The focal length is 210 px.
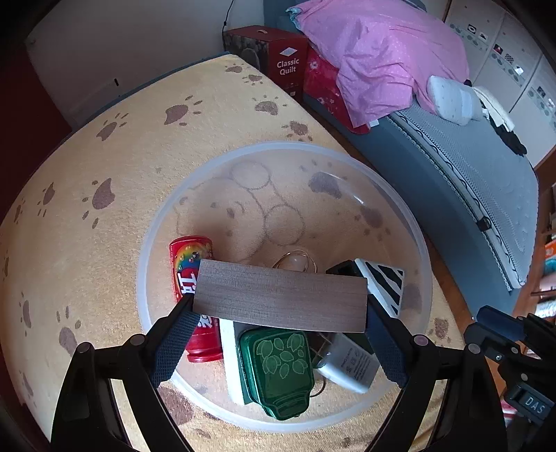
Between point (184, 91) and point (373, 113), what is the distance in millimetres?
904

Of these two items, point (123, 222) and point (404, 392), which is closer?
point (404, 392)

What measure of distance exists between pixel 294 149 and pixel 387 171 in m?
1.019

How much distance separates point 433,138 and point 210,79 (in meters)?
0.938

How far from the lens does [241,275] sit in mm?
107

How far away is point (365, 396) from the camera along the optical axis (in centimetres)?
11.1

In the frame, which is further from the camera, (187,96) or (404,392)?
(187,96)

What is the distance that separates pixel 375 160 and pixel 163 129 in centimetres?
107.0

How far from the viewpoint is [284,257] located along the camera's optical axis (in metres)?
0.174

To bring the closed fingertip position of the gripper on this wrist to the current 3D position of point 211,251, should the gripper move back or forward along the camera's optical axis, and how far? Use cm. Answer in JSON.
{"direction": "forward", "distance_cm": 2.5}

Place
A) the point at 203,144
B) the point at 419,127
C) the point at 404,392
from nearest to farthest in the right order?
the point at 404,392
the point at 203,144
the point at 419,127

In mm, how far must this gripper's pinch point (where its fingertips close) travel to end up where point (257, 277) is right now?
30

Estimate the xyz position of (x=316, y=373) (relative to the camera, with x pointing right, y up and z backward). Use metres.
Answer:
(0.030, -0.108, -0.143)

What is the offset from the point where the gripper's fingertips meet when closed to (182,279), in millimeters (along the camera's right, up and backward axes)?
(-66, 5, -5)

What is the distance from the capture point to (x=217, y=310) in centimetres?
10.0

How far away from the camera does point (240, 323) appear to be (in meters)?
0.125

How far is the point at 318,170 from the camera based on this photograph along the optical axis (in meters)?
0.203

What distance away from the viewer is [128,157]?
20.6cm

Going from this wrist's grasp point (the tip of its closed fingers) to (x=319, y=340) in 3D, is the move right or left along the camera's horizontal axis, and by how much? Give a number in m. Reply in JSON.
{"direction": "right", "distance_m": 0.028}

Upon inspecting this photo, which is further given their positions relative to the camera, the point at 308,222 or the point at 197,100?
the point at 197,100

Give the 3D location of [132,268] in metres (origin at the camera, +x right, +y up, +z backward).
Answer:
(-0.135, -0.030, -0.164)

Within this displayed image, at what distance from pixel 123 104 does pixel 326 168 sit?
36.5cm

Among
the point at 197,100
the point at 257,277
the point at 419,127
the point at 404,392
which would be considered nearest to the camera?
the point at 404,392

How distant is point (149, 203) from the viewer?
0.611ft

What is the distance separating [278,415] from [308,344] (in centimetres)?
5.1

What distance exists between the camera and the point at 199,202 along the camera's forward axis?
18.8 cm

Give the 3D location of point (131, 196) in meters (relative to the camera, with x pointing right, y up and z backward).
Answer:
(-0.158, 0.042, -0.188)
